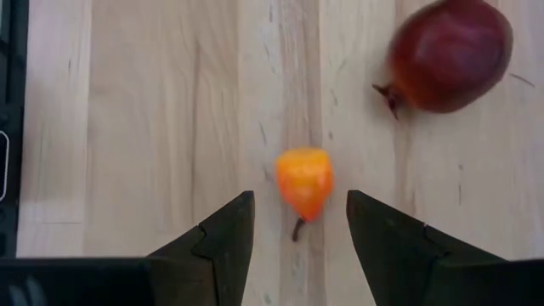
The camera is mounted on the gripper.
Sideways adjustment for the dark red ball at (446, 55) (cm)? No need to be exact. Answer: 6 cm right
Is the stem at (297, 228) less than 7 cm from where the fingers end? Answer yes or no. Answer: yes
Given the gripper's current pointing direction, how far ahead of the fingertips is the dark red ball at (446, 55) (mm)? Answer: 15 mm
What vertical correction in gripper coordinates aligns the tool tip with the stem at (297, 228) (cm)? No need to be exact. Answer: 3 cm down
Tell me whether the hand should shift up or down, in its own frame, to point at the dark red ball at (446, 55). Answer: up
